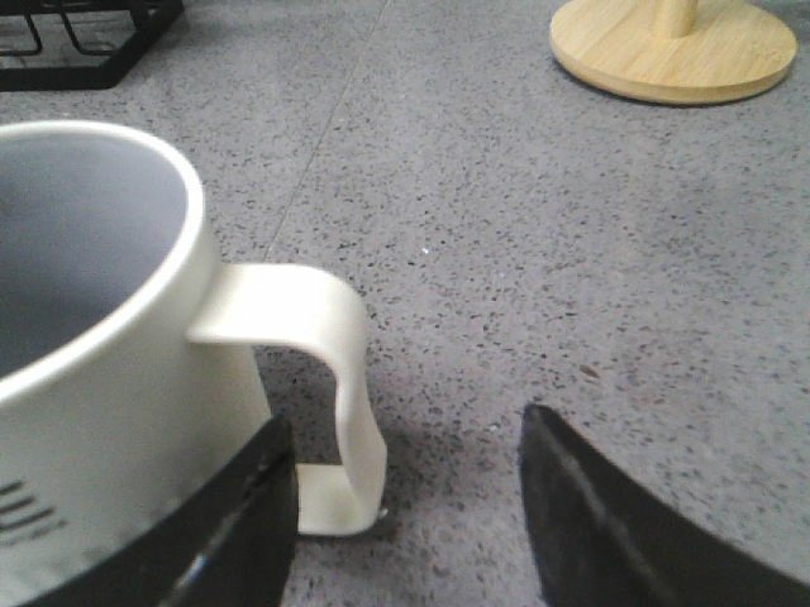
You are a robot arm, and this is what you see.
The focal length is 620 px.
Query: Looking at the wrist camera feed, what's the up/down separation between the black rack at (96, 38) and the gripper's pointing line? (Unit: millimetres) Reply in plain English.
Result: Target offset 80 millimetres up.
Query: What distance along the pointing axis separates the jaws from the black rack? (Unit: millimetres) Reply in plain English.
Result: Approx. 329 millimetres.
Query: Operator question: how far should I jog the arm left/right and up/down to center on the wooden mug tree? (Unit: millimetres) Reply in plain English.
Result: Just 130 millimetres to the right and 72 millimetres up.
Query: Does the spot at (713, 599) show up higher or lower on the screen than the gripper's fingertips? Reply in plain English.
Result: The spot at (713, 599) is lower in the image.
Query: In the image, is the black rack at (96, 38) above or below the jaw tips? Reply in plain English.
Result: The black rack at (96, 38) appears above the jaw tips in the image.
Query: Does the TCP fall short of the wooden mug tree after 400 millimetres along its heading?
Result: No.
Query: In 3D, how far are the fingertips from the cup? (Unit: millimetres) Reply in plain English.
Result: 52 millimetres, roughly.
